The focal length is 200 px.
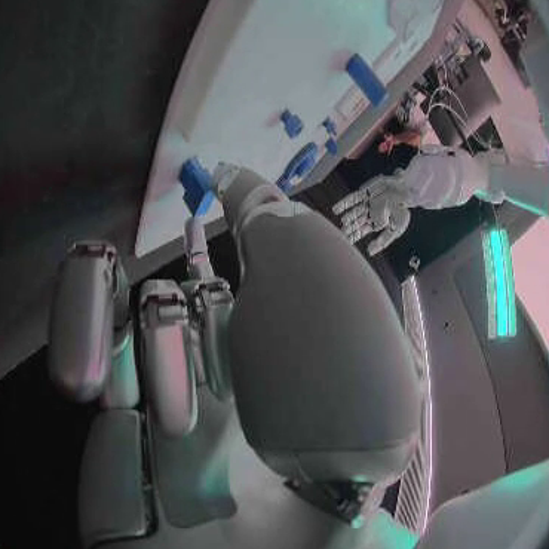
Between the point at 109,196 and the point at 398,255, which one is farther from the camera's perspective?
the point at 398,255

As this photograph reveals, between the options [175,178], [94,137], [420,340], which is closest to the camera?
[94,137]

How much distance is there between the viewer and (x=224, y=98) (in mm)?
75

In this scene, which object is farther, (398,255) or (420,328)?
(398,255)

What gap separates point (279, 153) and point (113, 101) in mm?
188

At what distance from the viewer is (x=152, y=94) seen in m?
0.062

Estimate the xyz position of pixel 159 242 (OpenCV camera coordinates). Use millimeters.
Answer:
(-108, -24, 168)

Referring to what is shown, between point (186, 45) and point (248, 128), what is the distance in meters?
0.060

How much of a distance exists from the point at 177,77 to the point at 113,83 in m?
0.029

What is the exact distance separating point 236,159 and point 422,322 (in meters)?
2.525

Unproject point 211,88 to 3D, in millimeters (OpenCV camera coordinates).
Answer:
(-24, -61, 64)

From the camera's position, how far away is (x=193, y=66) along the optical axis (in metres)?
0.060

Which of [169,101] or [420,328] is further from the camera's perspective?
[420,328]

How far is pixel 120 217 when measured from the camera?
4.16 inches

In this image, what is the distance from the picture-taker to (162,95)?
6.7cm

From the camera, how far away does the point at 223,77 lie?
2.53 inches

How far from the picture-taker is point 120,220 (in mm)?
108

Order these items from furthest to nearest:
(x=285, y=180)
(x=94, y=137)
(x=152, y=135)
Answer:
(x=285, y=180)
(x=152, y=135)
(x=94, y=137)

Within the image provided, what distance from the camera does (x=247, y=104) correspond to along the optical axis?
89 millimetres

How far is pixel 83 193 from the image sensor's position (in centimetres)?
6.8

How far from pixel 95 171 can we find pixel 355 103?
1.006 ft

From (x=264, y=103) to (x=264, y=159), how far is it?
0.330ft

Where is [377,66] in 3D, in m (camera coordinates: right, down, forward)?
(0.134, -0.198, 0.175)
